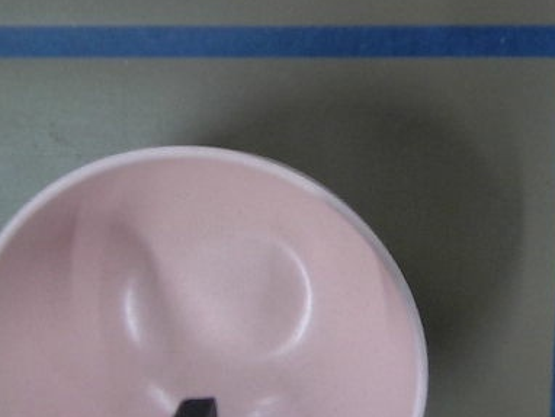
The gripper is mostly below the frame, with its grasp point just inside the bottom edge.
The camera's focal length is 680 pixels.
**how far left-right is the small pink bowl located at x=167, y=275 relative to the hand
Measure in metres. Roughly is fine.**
left 0.08 metres

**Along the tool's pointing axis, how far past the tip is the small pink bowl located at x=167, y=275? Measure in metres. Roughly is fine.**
0.07 metres

